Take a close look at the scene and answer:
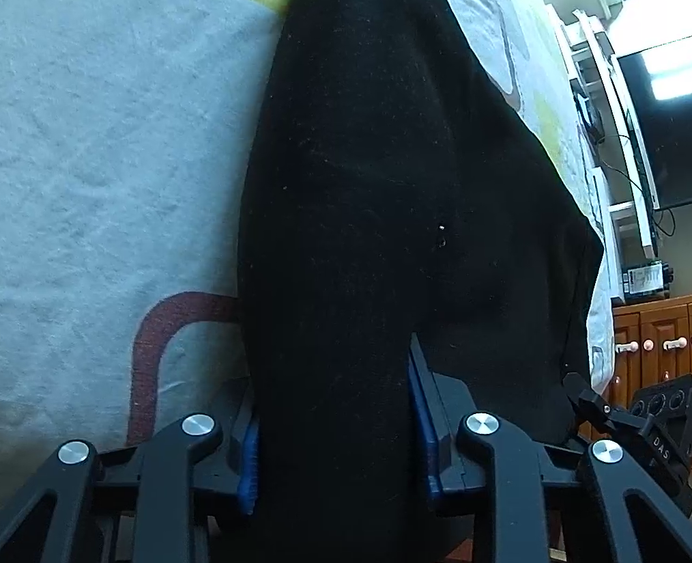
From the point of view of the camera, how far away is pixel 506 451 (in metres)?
0.072

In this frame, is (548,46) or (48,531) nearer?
(48,531)

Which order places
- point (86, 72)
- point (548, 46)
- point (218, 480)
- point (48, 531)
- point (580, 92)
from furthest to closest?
1. point (580, 92)
2. point (548, 46)
3. point (86, 72)
4. point (218, 480)
5. point (48, 531)

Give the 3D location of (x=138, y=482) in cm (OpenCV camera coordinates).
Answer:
(-3.9, 3.9, 6.7)

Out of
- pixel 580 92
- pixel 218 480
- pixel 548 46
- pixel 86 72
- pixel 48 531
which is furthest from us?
pixel 580 92

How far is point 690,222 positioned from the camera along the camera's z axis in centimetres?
132.7

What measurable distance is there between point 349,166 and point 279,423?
0.068 m

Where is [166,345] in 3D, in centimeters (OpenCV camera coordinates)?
(-5.0, 1.9, 11.0)

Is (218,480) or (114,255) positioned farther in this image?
(114,255)

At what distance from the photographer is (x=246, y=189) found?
0.388ft

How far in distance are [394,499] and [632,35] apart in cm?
250.2

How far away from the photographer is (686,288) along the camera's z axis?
131.3cm

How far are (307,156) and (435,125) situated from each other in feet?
0.179

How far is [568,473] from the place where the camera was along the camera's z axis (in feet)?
0.231

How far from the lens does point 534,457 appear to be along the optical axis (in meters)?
0.070

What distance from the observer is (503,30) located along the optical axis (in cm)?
41.4

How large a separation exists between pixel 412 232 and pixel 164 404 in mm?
86

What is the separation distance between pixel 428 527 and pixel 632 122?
1904 mm

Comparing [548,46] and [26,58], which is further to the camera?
[548,46]

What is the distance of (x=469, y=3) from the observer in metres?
0.346

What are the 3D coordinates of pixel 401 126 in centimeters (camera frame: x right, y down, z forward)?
(1.7, -4.7, 12.2)

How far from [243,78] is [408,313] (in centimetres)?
10.1

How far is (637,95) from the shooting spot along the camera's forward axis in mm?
1405
